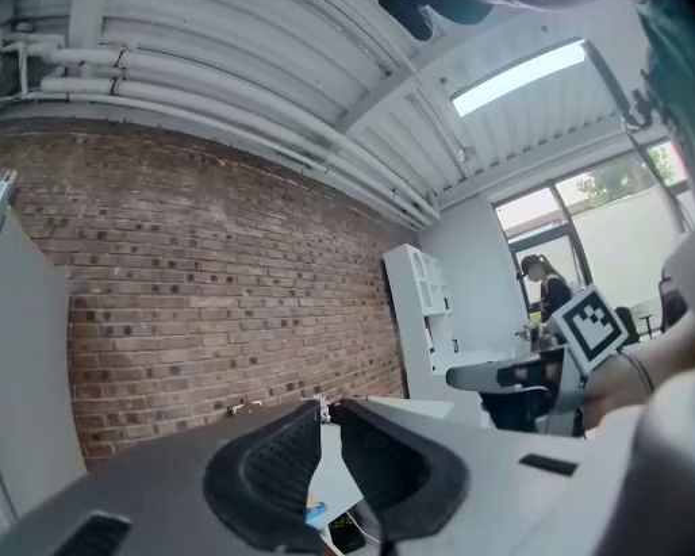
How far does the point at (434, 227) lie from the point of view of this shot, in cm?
Roughly 275.8 cm.

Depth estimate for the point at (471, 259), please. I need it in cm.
Roughly 242.4 cm.

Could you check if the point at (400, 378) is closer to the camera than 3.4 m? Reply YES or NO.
YES.

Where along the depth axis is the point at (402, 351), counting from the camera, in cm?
Roughly 183.3 cm.

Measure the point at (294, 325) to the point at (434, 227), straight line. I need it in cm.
Roughly 244.3 cm.

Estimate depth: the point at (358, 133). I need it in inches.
Roughly 58.1 in.

